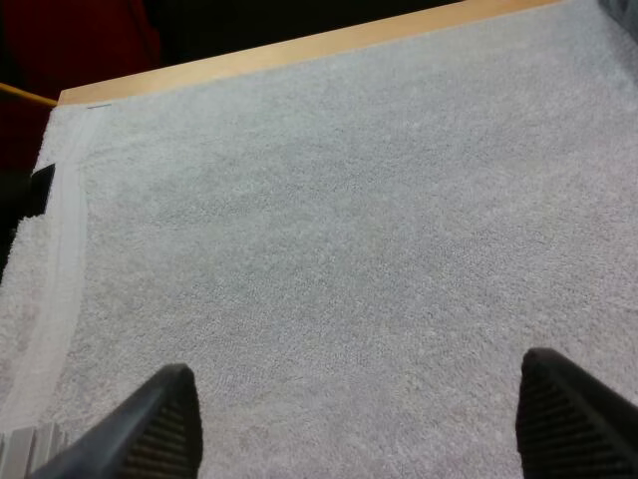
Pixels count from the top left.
Along the optical axis, the spot at pixel column 362, row 230 is offset behind the spot at pixel column 465, row 362 by 8.8 centimetres.
Looking at the spot at pixel column 537, row 414 and the spot at pixel column 159, row 47, the one further back is the spot at pixel column 159, row 47.
In this image, the depth of the spot at pixel column 443, row 256 is roughly 41.6 centimetres.
The spot at pixel column 308, row 135 is at a depth of 53.7 centimetres.
From the spot at pixel column 465, row 362 to the spot at pixel column 443, row 256 it is 8.5 centimetres.
The distance from the camera to the spot at pixel column 253, row 199 comes out to 48.6 centimetres.
The direct distance between the spot at pixel column 537, row 414 and the spot at pixel column 159, row 47 works out to 121.9 centimetres.
